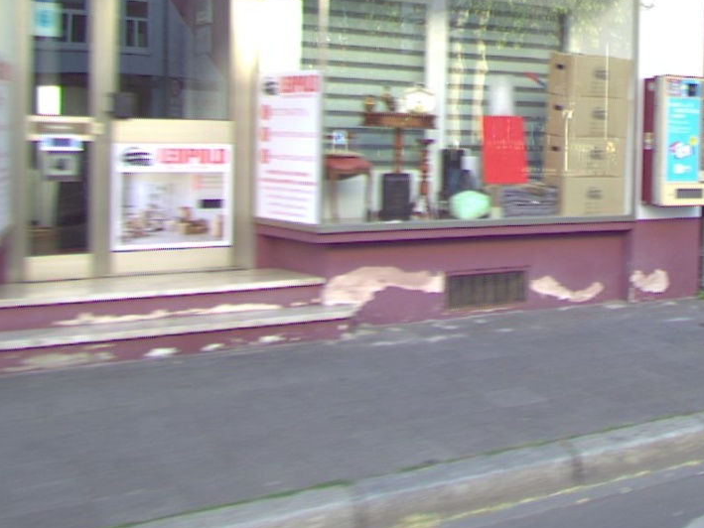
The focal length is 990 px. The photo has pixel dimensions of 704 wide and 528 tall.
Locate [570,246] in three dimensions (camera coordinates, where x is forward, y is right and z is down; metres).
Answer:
(7.75, 1.73, -0.11)

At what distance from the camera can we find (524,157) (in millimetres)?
8176

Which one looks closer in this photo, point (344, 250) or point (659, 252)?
point (344, 250)

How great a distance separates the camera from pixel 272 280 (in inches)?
271

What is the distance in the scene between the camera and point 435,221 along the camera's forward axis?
279 inches

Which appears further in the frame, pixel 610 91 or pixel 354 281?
pixel 610 91

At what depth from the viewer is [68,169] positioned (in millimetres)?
6922

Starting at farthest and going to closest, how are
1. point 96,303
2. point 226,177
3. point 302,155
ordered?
1. point 226,177
2. point 302,155
3. point 96,303

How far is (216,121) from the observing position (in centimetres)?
728

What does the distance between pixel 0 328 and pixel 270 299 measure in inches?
62.5

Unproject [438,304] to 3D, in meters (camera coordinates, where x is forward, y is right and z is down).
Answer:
(7.33, 0.64, 0.29)

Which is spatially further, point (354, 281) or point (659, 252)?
point (659, 252)

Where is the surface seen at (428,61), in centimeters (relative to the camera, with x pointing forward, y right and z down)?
(781, 60, -155)

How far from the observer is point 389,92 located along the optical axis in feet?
25.2

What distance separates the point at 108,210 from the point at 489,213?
2683 mm

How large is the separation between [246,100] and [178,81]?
186cm

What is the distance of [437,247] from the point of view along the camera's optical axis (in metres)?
7.29

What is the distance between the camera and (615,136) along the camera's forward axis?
25.2 feet

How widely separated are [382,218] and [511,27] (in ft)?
8.05

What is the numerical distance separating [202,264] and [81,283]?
0.79 m

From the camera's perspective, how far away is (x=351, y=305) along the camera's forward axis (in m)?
6.99

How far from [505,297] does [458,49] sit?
79.8 inches

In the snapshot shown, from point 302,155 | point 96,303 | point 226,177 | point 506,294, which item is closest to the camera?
point 96,303
